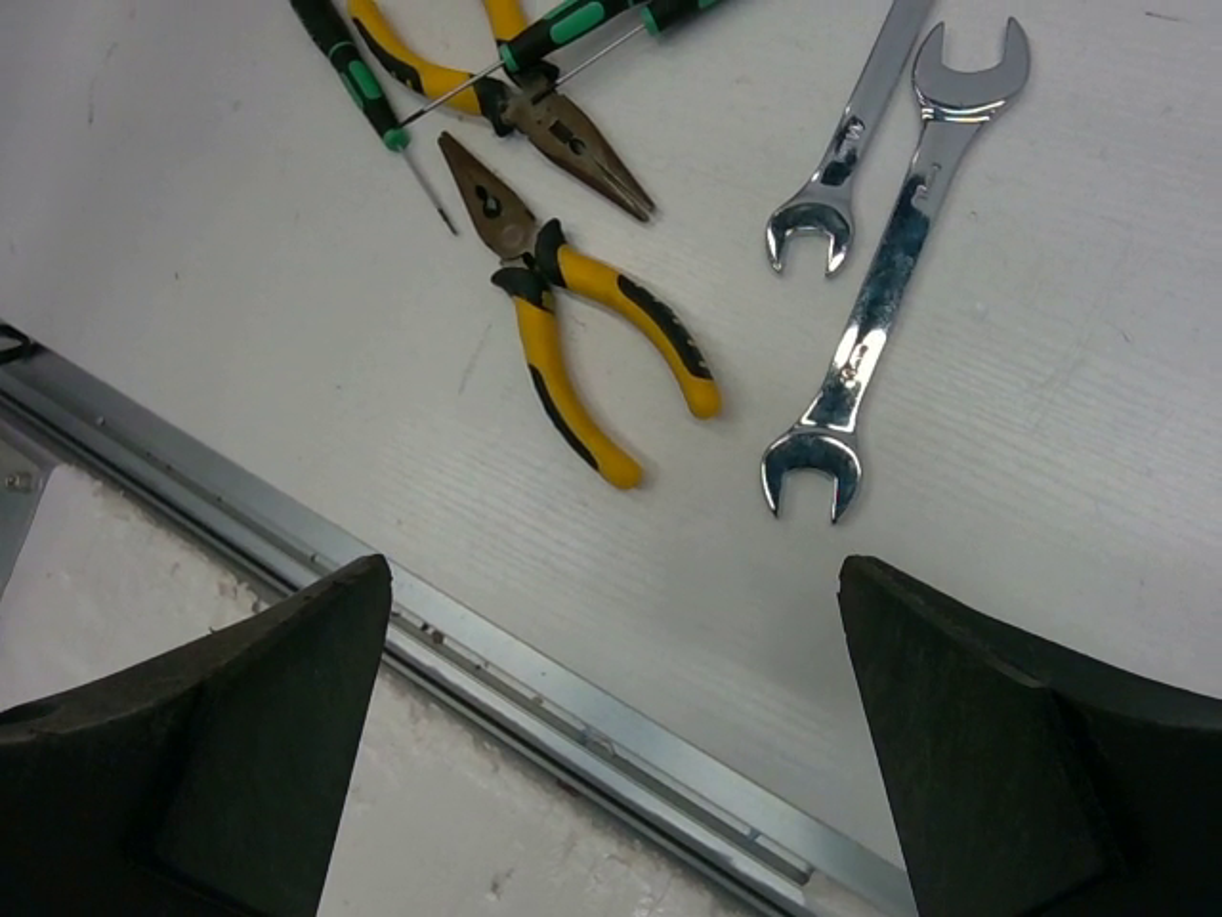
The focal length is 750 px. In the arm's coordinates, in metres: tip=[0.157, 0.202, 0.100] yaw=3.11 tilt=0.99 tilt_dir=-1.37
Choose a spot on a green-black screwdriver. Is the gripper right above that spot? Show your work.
Green-black screwdriver: pixel (392, 134)
Going straight down, the gripper lands at: (729, 566)
Offset right in the image ≈ -0.131 m
Offset up in the image ≈ 0.175 m
Image right, in the arm's axes = (cos(yaw), sin(yaw)) = (cos(3.11), sin(3.11)) = (-1.000, 0.032)
Image up, in the arm's axes = (-sin(yaw), cos(yaw)) = (-0.032, -1.000)
Move = offset right × image right + offset up × image up = -0.131 × (-1.000, 0.032) + 0.175 × (-0.032, -1.000) = (0.125, -0.179) m
Goal = tip + move = (0.157, 0.202) + (0.125, -0.179) = (0.282, 0.023) m
Length of the move = √(0.125² + (-0.179)²) = 0.218 m
Lined up (within 0.02 m)? 0.218 ≥ 0.02, so no
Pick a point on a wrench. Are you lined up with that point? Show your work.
Wrench: pixel (961, 104)
Going straight down, the gripper lands at: (729, 566)
Offset right in the image ≈ 0.081 m
Offset up in the image ≈ 0.148 m
Image right, in the arm's axes = (cos(yaw), sin(yaw)) = (cos(3.11), sin(3.11)) = (-1.000, 0.032)
Image up, in the arm's axes = (-sin(yaw), cos(yaw)) = (-0.032, -1.000)
Move = offset right × image right + offset up × image up = 0.081 × (-1.000, 0.032) + 0.148 × (-0.032, -1.000) = (-0.086, -0.145) m
Goal = tip + move = (0.157, 0.202) + (-0.086, -0.145) = (0.071, 0.057) m
Length of the move = √((-0.086)² + (-0.145)²) = 0.169 m
Lined up (within 0.02 m)? 0.169 ≥ 0.02, so no
